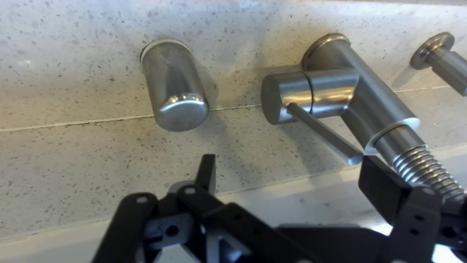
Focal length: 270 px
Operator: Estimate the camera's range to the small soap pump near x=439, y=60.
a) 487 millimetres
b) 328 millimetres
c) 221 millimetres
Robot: b
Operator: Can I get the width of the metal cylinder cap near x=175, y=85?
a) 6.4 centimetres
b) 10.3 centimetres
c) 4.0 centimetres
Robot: c
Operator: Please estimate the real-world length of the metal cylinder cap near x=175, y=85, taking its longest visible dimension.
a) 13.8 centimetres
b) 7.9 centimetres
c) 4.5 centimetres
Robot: b
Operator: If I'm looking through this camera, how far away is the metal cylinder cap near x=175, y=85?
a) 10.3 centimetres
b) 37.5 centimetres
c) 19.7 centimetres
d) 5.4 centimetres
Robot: c
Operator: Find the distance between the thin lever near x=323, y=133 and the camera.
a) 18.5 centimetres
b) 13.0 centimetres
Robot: a
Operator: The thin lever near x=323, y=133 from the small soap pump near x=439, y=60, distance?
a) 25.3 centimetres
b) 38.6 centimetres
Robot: a
